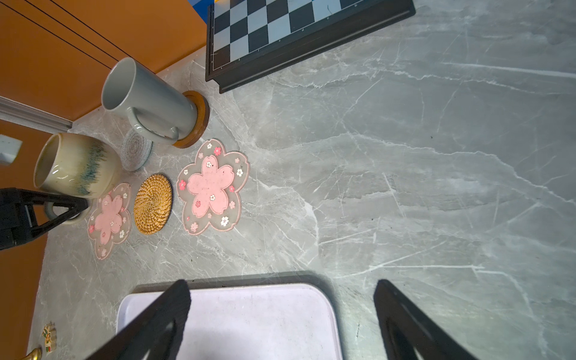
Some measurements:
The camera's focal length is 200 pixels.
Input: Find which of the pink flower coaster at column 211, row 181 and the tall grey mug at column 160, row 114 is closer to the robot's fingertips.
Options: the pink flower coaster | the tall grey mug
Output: the pink flower coaster
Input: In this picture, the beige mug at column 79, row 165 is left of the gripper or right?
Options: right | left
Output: left
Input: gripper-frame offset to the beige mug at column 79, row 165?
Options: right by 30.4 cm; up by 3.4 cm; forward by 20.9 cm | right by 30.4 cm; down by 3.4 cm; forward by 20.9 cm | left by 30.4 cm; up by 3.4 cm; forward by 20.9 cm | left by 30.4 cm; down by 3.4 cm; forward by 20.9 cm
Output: left by 30.4 cm; down by 3.4 cm; forward by 20.9 cm
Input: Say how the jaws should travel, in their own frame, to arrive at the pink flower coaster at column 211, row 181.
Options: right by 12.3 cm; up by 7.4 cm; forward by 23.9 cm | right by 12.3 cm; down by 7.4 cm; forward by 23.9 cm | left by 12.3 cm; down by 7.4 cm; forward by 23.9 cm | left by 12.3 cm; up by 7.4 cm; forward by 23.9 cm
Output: left by 12.3 cm; down by 7.4 cm; forward by 23.9 cm
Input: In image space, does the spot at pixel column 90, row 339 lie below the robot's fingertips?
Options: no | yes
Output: yes
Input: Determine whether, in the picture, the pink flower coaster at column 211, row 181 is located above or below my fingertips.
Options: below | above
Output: above
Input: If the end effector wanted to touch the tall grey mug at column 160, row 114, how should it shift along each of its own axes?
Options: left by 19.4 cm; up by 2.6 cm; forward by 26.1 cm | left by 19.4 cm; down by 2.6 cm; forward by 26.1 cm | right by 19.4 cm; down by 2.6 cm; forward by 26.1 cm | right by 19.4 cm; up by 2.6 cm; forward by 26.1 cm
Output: left by 19.4 cm; up by 2.6 cm; forward by 26.1 cm
